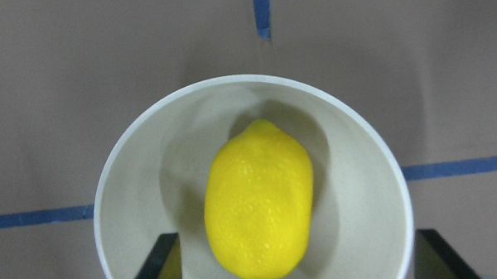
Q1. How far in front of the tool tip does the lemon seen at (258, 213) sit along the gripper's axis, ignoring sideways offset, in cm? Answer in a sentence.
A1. The fingertips would come level with the lemon seen at (258, 213) after a forward move of 3 cm.

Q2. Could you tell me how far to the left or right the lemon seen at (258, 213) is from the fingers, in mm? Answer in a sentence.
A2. Relative to the jaws, the side-to-side position of the lemon seen at (258, 213) is 16 mm to the left.

